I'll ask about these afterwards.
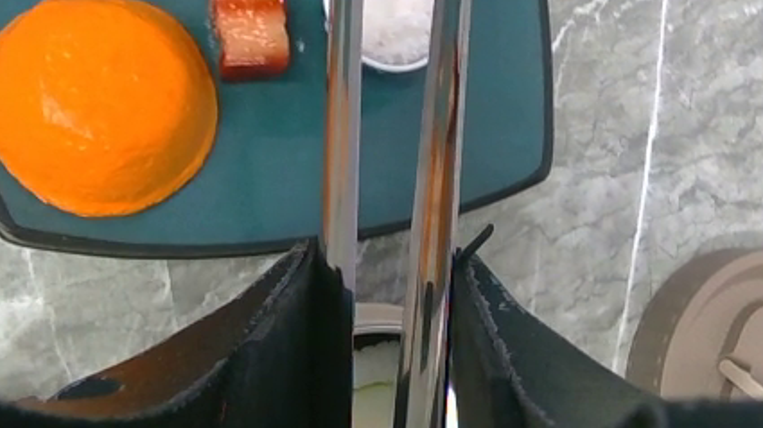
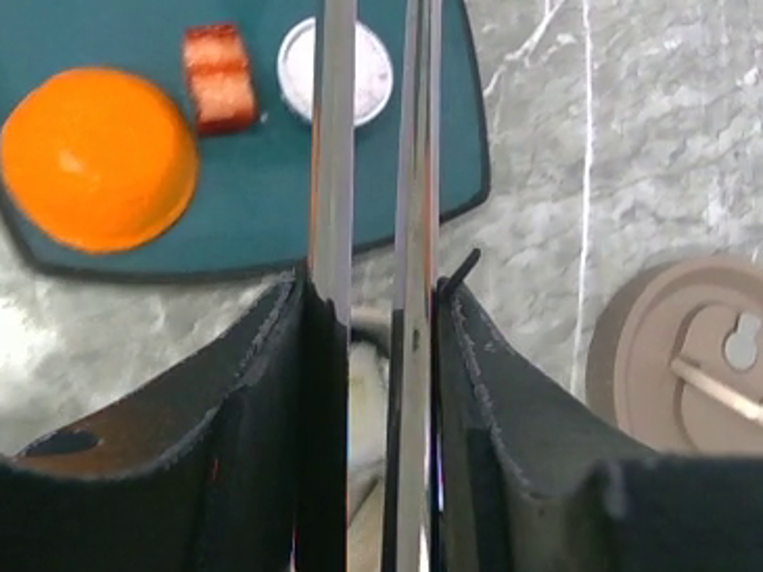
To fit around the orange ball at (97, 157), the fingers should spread 0.061 metres.
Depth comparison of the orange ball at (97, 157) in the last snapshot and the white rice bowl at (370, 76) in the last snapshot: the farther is the white rice bowl.
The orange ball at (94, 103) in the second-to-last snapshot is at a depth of 0.175 metres.
